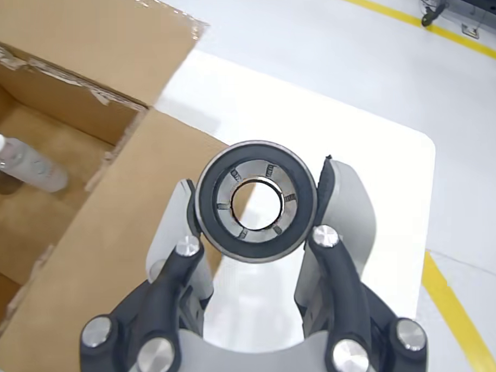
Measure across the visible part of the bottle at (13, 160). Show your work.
Real span ≈ 3.9 cm
Endpoints: (7, 173), (23, 142)
Span in pixels = √((23 − 7)² + (173 − 142)²) = 35 px
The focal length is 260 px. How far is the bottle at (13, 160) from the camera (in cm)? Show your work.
Depth = focal length × real span / span in pixels = 260 × 3.9 / 35 = 29.0 cm
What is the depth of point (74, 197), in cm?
35.2
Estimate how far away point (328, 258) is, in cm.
8.4
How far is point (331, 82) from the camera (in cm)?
128.8
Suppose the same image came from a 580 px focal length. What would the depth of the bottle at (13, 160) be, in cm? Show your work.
Depth = focal length × real span / span in pixels = 580 × 3.9 / 35 = 64.6 cm
